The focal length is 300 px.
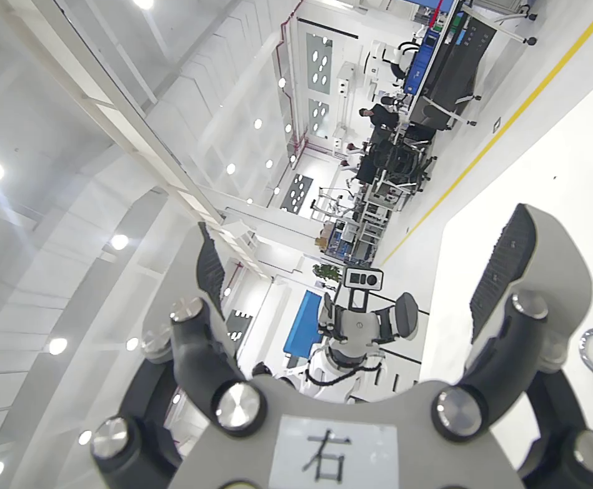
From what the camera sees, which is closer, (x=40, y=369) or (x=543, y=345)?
(x=543, y=345)

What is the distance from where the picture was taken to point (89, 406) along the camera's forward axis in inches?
162.42

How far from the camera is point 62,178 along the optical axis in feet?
9.59

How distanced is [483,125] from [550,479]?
3.21m

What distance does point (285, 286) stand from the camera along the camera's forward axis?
628.9cm

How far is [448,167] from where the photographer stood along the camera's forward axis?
3.30 meters

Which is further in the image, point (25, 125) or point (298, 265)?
point (298, 265)

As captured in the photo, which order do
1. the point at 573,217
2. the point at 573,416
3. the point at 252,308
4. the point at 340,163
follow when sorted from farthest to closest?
the point at 252,308 → the point at 340,163 → the point at 573,217 → the point at 573,416

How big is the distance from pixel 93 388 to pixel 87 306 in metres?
1.22

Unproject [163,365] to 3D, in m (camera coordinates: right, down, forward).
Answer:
(-0.034, 0.031, 0.085)

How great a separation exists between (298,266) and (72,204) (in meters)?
3.80

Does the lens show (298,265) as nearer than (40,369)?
No

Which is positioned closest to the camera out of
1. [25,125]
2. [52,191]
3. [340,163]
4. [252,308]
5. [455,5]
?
[455,5]

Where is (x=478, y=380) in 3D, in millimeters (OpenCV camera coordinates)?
(40, 30, 64)

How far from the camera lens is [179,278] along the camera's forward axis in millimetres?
99

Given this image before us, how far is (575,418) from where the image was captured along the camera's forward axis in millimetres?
63

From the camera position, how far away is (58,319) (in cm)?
335.9

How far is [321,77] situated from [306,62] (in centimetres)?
40.2

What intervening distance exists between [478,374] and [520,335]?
0.54 inches

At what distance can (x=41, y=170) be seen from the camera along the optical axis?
2.73 m

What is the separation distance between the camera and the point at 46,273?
307.9 cm

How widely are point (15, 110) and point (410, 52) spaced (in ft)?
12.70

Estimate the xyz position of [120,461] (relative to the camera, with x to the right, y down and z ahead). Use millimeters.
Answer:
(-36, 45, 67)
